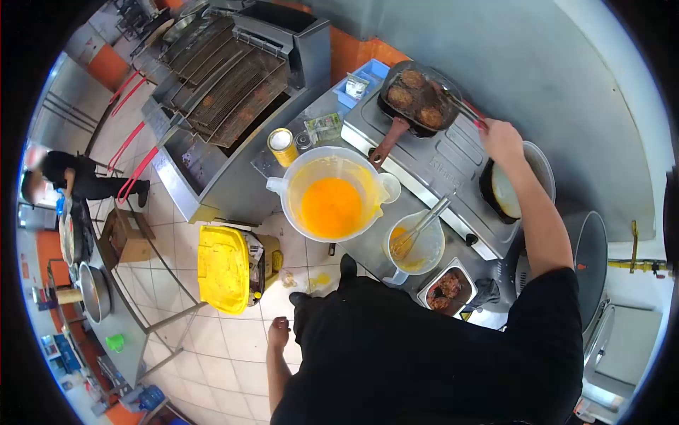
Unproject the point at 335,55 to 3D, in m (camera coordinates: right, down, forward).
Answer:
(-0.075, -0.836, 0.864)

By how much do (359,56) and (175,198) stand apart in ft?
3.27

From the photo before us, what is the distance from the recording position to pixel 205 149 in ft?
2.34

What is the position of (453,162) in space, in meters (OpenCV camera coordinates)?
(0.321, -0.183, 0.613)

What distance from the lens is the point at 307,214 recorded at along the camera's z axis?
61.5 cm

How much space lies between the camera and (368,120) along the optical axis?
0.61 metres

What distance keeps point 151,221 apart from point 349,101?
7.087 ft

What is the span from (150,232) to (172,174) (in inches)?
62.17

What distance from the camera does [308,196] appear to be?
2.039 ft

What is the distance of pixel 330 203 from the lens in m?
0.62

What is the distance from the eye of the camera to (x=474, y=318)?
2.288 ft

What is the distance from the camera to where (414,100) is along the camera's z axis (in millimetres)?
574

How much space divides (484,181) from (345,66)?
0.84m

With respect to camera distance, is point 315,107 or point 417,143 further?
point 315,107

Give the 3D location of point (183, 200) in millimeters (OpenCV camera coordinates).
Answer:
(-608, -76, 618)

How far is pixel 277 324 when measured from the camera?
63.4 cm

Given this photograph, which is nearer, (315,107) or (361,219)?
(361,219)

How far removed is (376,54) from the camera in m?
0.81

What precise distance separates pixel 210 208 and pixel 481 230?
96.4 centimetres

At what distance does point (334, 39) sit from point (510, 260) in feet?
4.17
